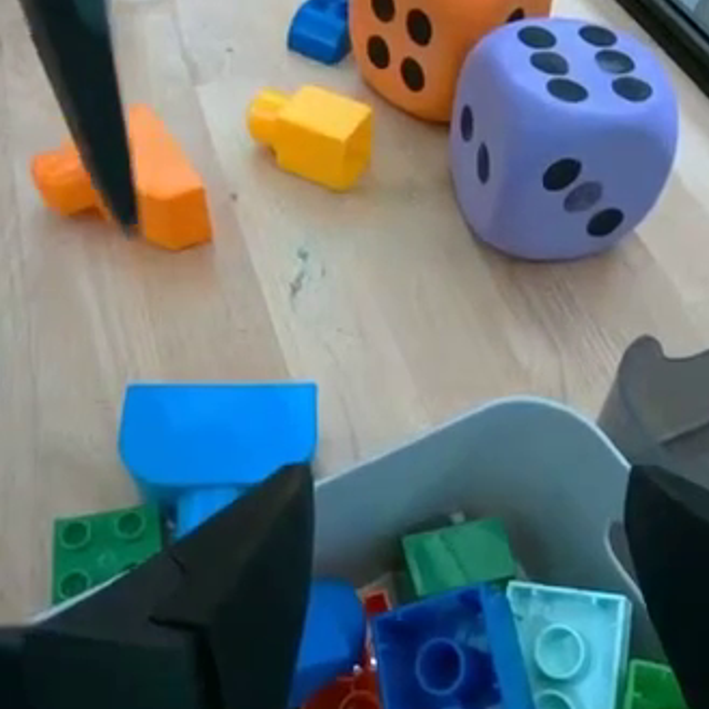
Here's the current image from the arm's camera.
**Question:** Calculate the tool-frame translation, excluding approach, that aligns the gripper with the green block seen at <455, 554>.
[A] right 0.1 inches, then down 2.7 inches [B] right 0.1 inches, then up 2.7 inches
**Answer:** A

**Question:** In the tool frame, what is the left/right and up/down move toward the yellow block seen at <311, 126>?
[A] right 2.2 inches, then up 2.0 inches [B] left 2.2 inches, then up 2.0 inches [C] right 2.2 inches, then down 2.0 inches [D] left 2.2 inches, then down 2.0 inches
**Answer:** B

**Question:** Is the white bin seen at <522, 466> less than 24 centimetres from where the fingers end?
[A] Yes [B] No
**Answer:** A

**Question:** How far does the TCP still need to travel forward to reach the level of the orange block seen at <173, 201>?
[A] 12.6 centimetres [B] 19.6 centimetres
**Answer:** B

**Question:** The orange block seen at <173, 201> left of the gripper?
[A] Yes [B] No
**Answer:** A

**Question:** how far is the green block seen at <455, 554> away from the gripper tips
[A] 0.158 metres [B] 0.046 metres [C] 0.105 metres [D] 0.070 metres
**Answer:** C

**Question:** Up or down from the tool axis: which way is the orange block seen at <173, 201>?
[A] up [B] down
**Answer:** A

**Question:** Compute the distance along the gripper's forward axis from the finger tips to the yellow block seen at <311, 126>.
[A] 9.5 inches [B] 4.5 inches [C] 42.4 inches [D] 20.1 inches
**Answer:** A

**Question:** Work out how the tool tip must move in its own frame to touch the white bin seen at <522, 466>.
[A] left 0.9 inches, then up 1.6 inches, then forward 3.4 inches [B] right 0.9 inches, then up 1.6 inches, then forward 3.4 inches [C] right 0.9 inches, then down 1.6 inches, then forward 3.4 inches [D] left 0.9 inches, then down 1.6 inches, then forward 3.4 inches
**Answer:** C

